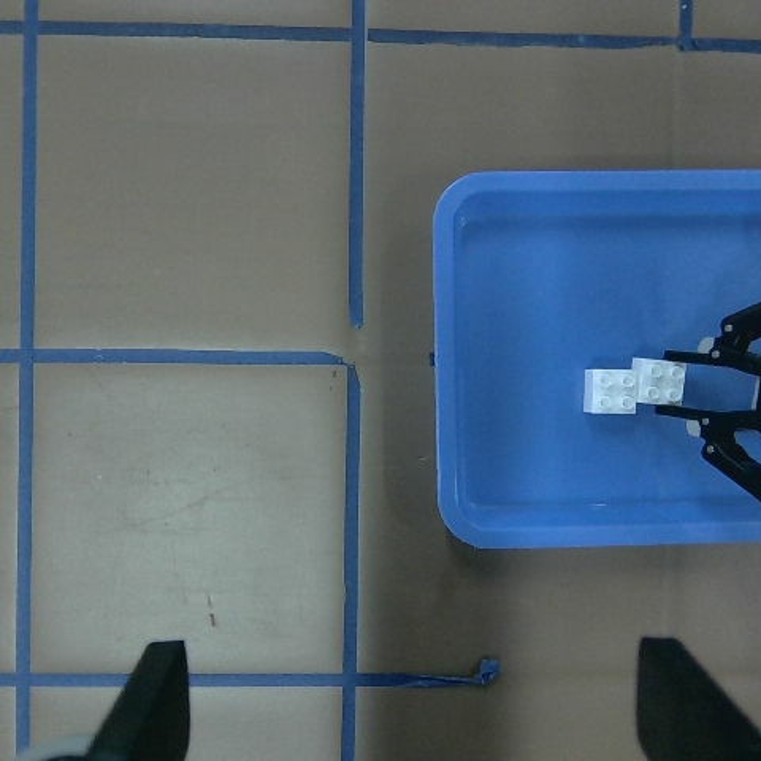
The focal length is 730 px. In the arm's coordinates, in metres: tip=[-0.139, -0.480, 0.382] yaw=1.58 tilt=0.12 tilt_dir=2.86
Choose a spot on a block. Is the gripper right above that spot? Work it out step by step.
Block: pixel (611, 389)
Going straight down, the gripper lands at: (359, 462)
Gap right in the picture ≈ 0.181 m
Gap up in the picture ≈ 0.053 m
Picture right, in the arm's axes = (cos(yaw), sin(yaw)) = (cos(1.58), sin(1.58)) = (-0.009, 1.000)
Picture up, in the arm's axes = (-sin(yaw), cos(yaw)) = (-1.000, -0.009)
Move = gap right × picture right + gap up × picture up = 0.181 × (-0.009, 1.000) + 0.053 × (-1.000, -0.009) = (-0.055, 0.181) m
Goal = tip + move = (-0.139, -0.480) + (-0.055, 0.181) = (-0.194, -0.299) m
Length of the move = √((-0.055)² + 0.181²) = 0.189 m
Lined up (within 0.02 m)? 0.189 ≥ 0.02, so no
